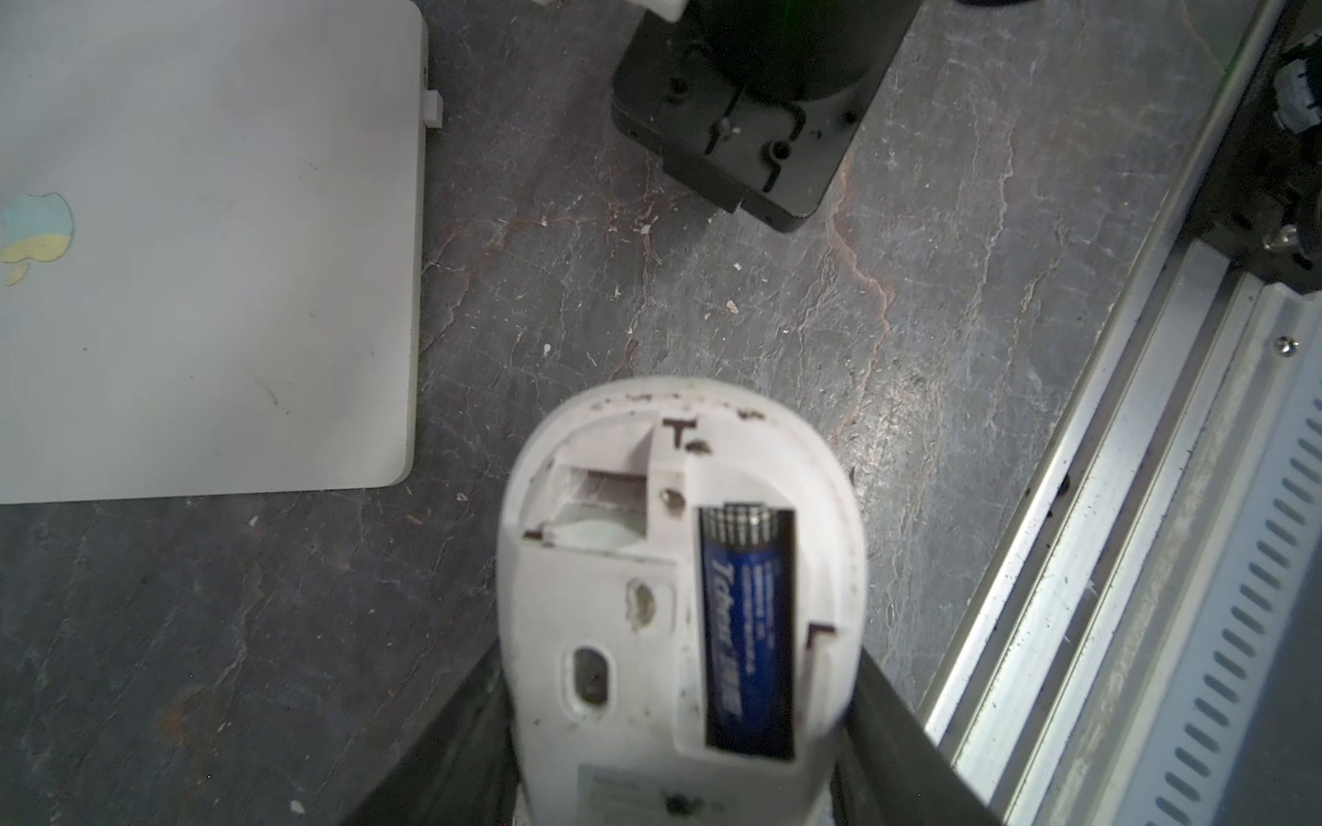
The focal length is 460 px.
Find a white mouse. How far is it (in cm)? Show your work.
Position in the image: (644, 572)
Endpoints: (497, 601), (866, 601)
Size in pixels = 866 − 497 = 369 px
Actual size ≈ 5.8 cm
Depth = focal length × actual size / size in pixels = 460 × 5.8 / 369 = 7.2 cm
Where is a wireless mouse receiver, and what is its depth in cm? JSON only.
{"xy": [432, 107], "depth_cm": 21.5}
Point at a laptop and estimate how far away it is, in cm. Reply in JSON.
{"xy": [200, 250], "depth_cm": 19.7}
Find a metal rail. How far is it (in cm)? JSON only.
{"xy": [1145, 501], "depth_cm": 21.7}
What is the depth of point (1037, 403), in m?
0.220
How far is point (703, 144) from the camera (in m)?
0.134
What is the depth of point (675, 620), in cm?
6.9
